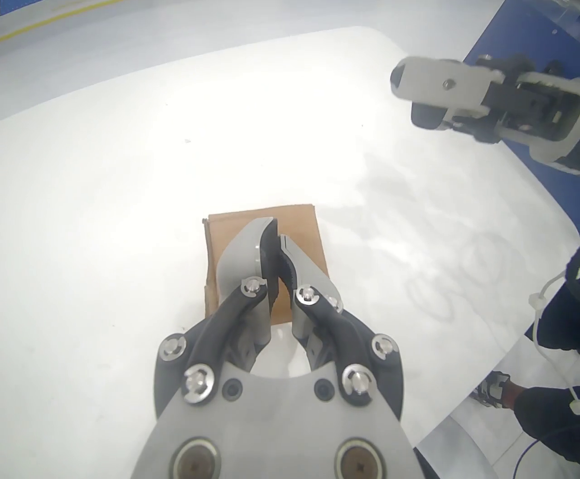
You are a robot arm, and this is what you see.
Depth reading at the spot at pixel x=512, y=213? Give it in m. 0.292 meters
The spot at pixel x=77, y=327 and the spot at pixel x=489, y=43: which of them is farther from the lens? the spot at pixel x=489, y=43
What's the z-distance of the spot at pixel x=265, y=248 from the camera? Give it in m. 0.112 meters
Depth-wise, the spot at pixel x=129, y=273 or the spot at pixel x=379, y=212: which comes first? the spot at pixel x=129, y=273
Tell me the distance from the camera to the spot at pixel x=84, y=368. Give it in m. 0.181 meters
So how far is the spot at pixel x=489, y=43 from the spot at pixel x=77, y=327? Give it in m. 0.742 meters
